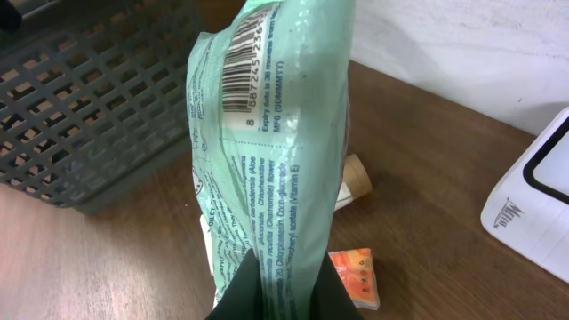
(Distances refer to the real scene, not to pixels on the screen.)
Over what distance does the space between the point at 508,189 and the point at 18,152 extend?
54.8cm

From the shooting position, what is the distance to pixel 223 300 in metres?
0.06

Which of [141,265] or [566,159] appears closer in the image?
[566,159]

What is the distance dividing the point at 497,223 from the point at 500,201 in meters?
0.03

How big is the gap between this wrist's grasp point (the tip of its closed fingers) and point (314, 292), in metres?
0.03

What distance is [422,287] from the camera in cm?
26.6

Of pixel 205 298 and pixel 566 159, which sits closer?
pixel 566 159

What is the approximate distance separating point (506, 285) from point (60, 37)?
523mm

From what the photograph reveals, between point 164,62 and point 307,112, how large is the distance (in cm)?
41.6

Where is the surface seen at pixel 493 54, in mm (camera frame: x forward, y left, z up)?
(324, -241, 119)

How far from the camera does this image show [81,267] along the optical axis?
1.370 ft

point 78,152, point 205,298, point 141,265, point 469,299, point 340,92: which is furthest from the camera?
point 78,152

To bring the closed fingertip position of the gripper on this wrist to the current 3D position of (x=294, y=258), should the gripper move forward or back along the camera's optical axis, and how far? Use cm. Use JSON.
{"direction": "back", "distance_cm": 2.7}

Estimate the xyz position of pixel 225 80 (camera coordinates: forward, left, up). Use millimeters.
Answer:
(77, 15, 21)

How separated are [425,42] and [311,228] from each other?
41.5 centimetres

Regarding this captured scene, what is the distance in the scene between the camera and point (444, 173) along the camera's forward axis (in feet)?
1.10

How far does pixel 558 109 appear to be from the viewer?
0.30 metres

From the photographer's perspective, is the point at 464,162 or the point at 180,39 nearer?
the point at 464,162

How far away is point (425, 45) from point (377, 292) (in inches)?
12.91

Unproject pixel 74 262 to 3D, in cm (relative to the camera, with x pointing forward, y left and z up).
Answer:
(42.8, 31.1, -15.5)

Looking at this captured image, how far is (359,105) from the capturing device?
0.47m

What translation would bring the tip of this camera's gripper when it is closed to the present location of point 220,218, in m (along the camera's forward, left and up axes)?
(0.013, 0.023, 0.013)

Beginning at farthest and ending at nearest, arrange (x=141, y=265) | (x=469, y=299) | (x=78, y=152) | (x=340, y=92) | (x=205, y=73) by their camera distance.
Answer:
(x=78, y=152) → (x=141, y=265) → (x=469, y=299) → (x=205, y=73) → (x=340, y=92)

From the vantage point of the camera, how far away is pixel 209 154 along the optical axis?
0.10 metres

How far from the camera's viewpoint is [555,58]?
0.911 ft

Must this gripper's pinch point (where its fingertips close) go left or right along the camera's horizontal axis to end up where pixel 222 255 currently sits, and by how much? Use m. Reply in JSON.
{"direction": "left", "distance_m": 0.023}

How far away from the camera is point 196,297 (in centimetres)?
33.0
